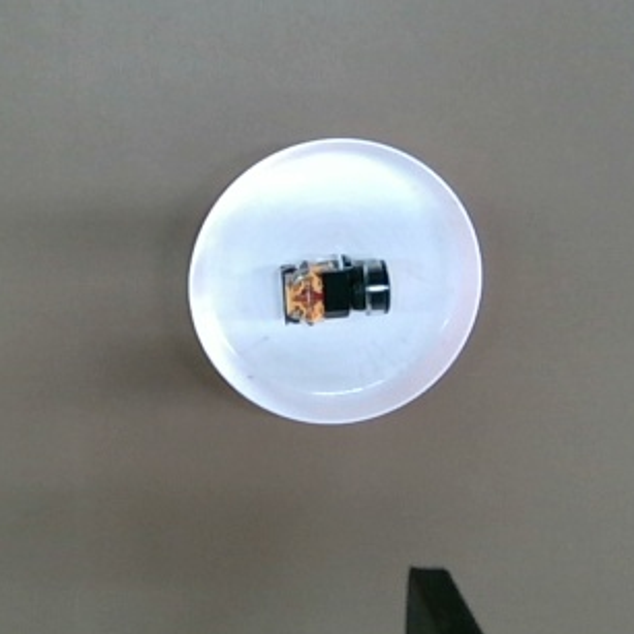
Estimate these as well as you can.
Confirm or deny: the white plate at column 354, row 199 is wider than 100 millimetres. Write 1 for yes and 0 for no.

1

